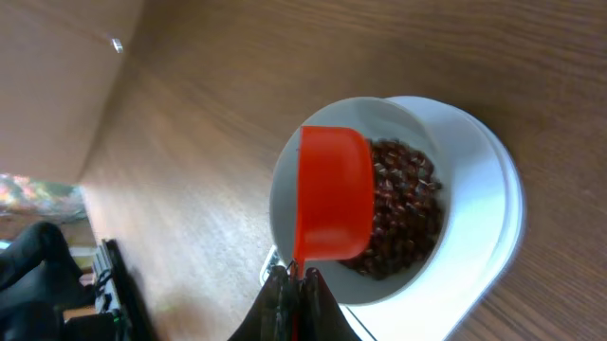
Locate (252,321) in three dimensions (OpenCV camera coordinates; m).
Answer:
(-0.010, 0.030, 0.062)

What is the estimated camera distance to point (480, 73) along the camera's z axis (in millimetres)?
223

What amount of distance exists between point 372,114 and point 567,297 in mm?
152

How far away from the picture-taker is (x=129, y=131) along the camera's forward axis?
0.656m

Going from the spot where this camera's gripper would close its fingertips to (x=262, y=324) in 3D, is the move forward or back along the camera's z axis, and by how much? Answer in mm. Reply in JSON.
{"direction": "back", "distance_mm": 34}

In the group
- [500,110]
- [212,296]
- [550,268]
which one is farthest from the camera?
[212,296]

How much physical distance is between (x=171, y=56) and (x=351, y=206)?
0.604 m

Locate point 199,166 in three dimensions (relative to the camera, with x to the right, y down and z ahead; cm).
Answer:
(-14.7, -0.6, 44.6)

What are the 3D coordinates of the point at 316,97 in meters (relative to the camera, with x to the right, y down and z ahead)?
(0.016, -0.077, 0.325)

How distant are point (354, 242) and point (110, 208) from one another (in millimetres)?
693

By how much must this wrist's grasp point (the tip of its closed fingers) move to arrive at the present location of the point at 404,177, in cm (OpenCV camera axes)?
(6.6, -3.0, 10.2)

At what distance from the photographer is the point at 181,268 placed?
42.8 centimetres

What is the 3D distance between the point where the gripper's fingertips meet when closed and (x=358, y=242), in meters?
0.022

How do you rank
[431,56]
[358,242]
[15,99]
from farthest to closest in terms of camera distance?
1. [15,99]
2. [431,56]
3. [358,242]

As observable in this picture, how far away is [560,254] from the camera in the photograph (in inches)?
6.96

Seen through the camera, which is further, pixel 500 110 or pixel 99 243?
pixel 99 243

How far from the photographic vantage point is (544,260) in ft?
0.593

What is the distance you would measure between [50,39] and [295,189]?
790mm

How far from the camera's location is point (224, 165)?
0.407 m

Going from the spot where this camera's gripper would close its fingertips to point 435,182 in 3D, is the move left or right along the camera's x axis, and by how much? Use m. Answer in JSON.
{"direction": "right", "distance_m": 0.081}

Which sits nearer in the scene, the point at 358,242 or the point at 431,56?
the point at 358,242

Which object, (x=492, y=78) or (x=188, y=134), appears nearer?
(x=492, y=78)

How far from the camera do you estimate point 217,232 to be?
15.34 inches

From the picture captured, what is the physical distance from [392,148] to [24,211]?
128.60 inches

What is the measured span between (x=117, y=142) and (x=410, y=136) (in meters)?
0.695

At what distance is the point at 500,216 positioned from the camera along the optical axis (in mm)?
167

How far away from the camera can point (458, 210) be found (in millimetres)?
178
